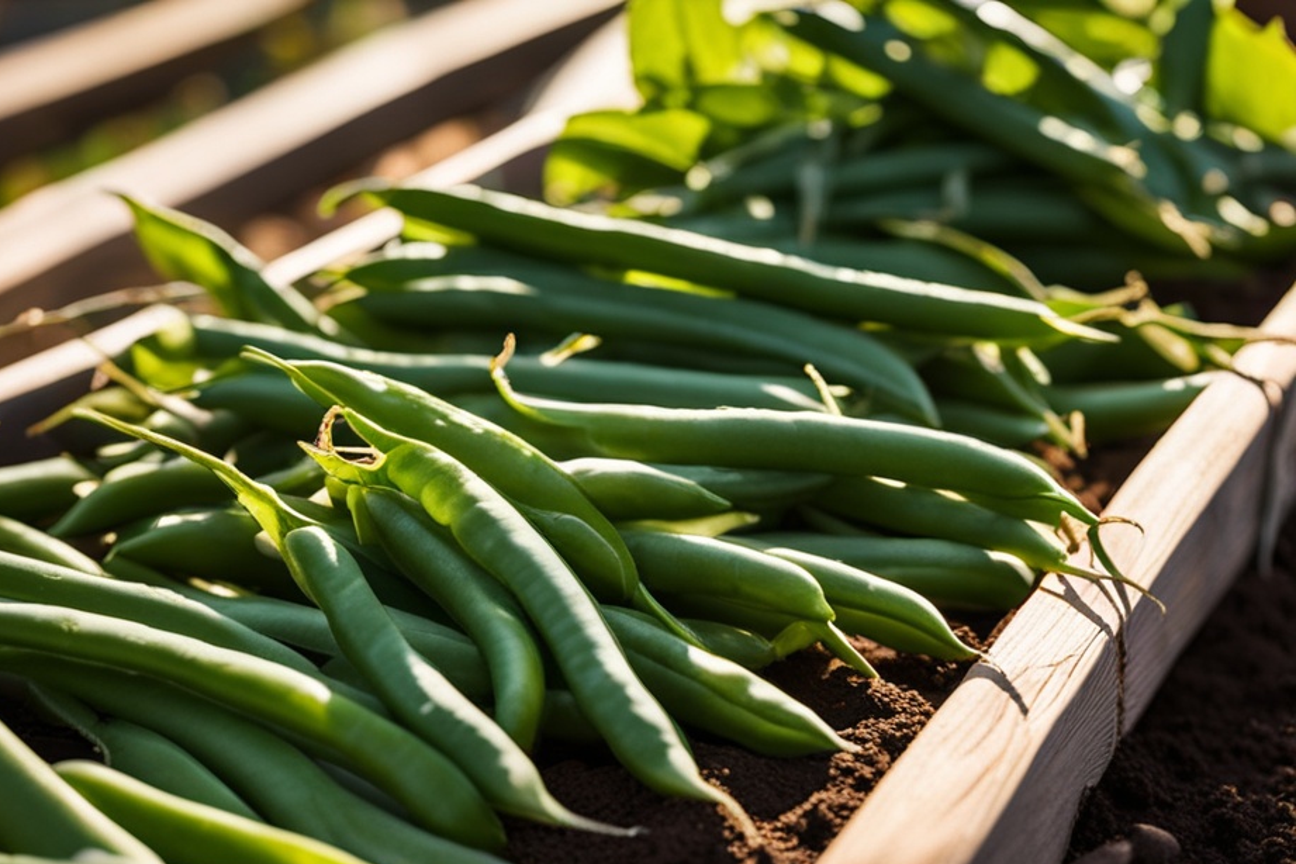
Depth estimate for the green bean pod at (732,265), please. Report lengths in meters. 0.390 m.
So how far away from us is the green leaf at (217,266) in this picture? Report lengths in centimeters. 40.1 cm.
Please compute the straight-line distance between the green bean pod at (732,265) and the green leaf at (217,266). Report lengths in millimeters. 98 mm.
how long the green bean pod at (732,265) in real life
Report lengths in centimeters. 13.9 cm.
